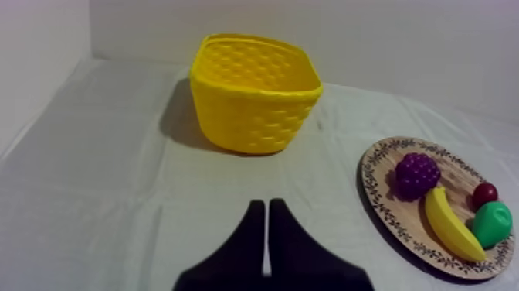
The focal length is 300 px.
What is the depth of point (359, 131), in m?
0.56
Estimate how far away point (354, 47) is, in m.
0.67
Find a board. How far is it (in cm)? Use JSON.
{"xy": [381, 210], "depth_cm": 38.7}
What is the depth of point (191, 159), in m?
0.42
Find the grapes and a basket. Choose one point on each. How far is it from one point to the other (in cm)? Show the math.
Grapes: pixel (417, 174), depth: about 40.4 cm
Basket: pixel (255, 93), depth: about 37.5 cm
Difference across the image: about 26.7 cm
Depth difference = 40.4 - 37.5 = 2.9 cm
Straight-line distance = sqrt(difference across the image^2 + depth difference^2) = sqrt(26.7^2 + 2.9^2) = 26.9 cm
